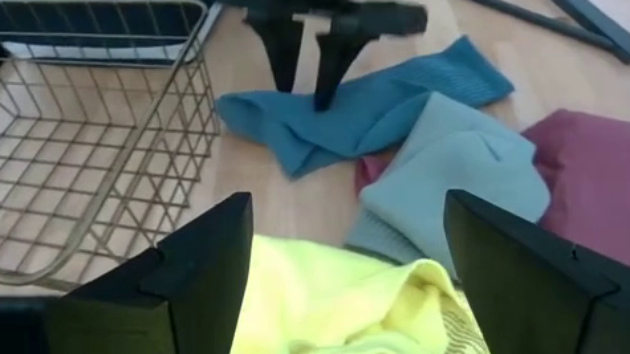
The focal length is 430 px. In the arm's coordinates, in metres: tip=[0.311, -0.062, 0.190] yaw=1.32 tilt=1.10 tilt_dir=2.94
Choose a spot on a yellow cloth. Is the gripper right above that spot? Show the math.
Yellow cloth: pixel (341, 312)
Going straight down, the gripper lands at: (354, 344)
Gap right in the image ≈ -0.005 m
Gap up in the image ≈ 0.018 m
Image right, in the arm's axes = (cos(yaw), sin(yaw)) = (cos(1.32), sin(1.32)) = (0.248, 0.969)
Image up, in the arm's axes = (-sin(yaw), cos(yaw)) = (-0.969, 0.248)
Move = gap right × image right + gap up × image up = -0.005 × (0.248, 0.969) + 0.018 × (-0.969, 0.248) = (-0.019, 0.000) m
New position = tip + move = (0.311, -0.062) + (-0.019, 0.000) = (0.292, -0.062) m
Distance to move = √((-0.019)² + 0.000²) = 0.019 m
Lined up (within 0.02 m)? 0.019 < 0.02, so yes
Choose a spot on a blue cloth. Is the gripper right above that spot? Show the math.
Blue cloth: pixel (369, 114)
Going straight down, the gripper lands at: (354, 344)
Gap right in the image ≈ 0.026 m
Gap up in the image ≈ 0.187 m
Image right, in the arm's axes = (cos(yaw), sin(yaw)) = (cos(1.32), sin(1.32)) = (0.248, 0.969)
Image up, in the arm's axes = (-sin(yaw), cos(yaw)) = (-0.969, 0.248)
Move = gap right × image right + gap up × image up = 0.026 × (0.248, 0.969) + 0.187 × (-0.969, 0.248) = (-0.175, 0.072) m
New position = tip + move = (0.311, -0.062) + (-0.175, 0.072) = (0.136, 0.010) m
Distance to move = √((-0.175)² + 0.072²) = 0.189 m
Lined up (within 0.02 m)? 0.189 ≥ 0.02, so no
